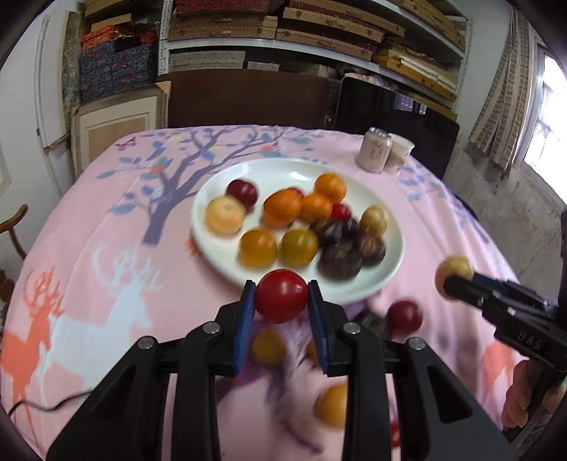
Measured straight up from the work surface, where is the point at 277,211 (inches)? 1.4in
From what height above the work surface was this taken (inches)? 7.3in
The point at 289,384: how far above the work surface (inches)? 0.0in
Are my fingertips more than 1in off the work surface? yes
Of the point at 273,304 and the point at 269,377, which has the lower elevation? the point at 269,377
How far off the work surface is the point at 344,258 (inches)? 1.2in
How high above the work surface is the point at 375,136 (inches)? 3.0in
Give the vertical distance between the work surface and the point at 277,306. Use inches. 3.3in
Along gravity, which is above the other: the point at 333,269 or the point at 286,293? the point at 286,293
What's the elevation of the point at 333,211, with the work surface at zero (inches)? 1.0in
